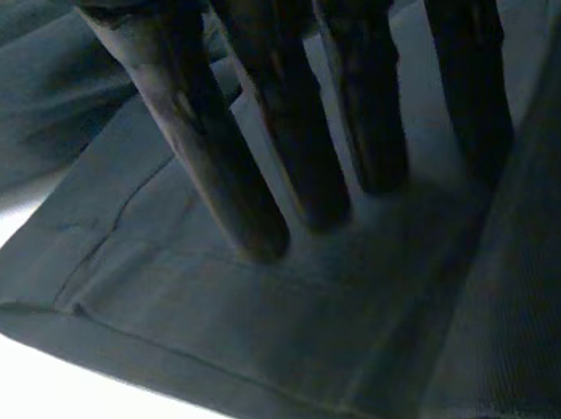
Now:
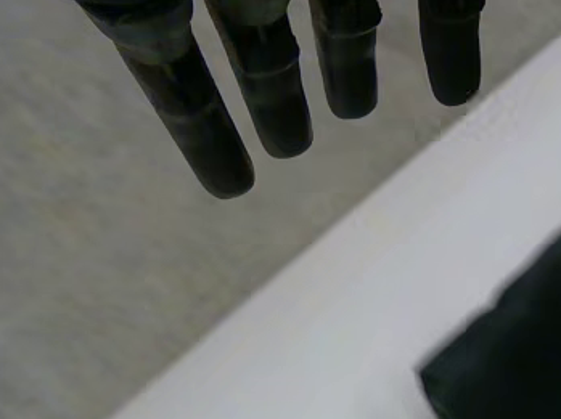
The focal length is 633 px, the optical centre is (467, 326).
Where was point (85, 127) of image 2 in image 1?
out of view
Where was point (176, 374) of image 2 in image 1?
out of view
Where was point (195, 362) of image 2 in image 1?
out of view
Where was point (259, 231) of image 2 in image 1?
out of view
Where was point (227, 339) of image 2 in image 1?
out of view
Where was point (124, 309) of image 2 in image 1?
out of view
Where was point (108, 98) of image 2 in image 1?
out of view
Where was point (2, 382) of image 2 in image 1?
out of view
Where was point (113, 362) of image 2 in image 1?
out of view
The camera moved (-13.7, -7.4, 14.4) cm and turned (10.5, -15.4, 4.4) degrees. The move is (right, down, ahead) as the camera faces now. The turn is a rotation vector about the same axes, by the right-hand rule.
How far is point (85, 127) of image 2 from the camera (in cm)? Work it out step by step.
Match in image 1: out of view, so can't triangulate
Depth by eye ≈ 52.5 cm
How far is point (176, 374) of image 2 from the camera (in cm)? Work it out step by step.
Match in image 1: out of view, so can't triangulate
Depth by eye ≈ 57.6 cm
